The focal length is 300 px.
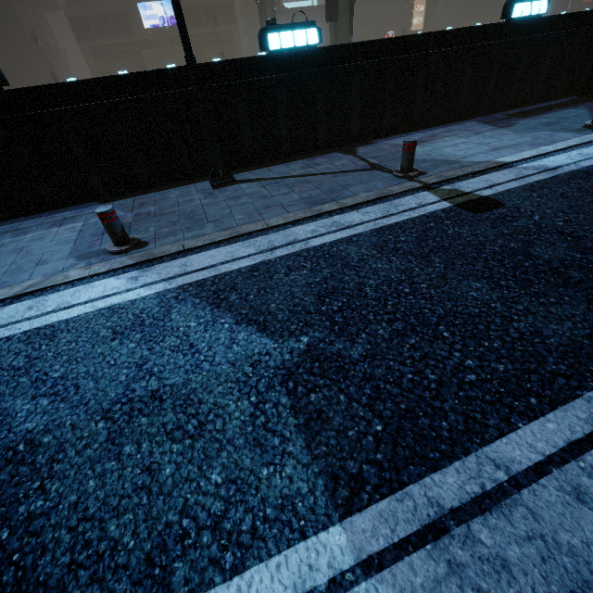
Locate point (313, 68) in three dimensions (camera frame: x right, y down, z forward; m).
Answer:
(0.37, -4.96, 6.45)

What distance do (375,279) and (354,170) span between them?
3732 millimetres

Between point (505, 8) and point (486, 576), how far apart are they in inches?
436

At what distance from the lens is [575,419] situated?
1896 mm

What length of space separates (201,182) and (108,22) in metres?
58.0

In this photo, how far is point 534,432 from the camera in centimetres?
186

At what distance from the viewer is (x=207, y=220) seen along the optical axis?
4.88m

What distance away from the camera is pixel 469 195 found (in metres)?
4.59

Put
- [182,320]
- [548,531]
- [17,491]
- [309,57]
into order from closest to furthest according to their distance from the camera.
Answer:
[548,531]
[17,491]
[182,320]
[309,57]

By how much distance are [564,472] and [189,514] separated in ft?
7.09

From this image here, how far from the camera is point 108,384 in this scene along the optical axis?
98.7 inches

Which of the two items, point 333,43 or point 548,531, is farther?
point 333,43

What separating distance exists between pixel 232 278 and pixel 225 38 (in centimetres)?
6252

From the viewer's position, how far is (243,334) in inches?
110

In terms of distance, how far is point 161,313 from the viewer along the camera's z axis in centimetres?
316

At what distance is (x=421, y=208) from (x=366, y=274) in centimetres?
189

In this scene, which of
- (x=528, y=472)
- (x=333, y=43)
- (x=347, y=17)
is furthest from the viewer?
(x=333, y=43)

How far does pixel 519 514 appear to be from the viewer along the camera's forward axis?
156cm

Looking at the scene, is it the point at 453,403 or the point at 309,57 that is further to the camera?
the point at 309,57

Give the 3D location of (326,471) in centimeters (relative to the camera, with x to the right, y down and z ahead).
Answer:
(18, 107, 182)

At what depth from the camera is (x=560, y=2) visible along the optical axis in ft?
249

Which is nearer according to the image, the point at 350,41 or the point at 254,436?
the point at 254,436

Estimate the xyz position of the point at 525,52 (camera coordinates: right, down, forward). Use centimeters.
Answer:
(606, -646, 784)
